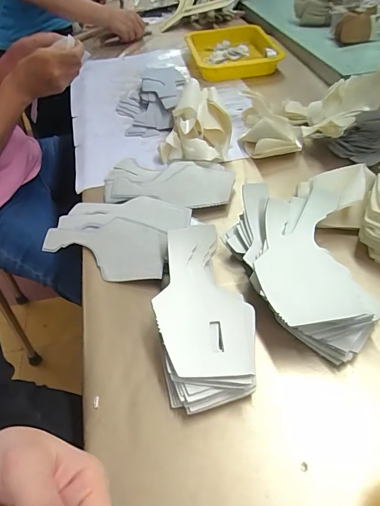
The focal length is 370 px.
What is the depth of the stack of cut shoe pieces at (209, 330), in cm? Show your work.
Edges: (188, 226), (221, 405)
Physical size ~ 19.7 cm
Size in pixels = sqrt((221 - 188)**2 + (405 - 226)**2) = 182 px
Distance from the camera = focal length * physical size / size in pixels = 370 * 19.7 / 182 = 40.0 cm
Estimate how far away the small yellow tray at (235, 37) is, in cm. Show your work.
Edges: (192, 59), (281, 47)
Physical size ~ 21.5 cm
Size in pixels = sqrt((281 - 192)**2 + (59 - 47)**2) = 90 px
Distance from the camera = focal length * physical size / size in pixels = 370 * 21.5 / 90 = 88.4 cm
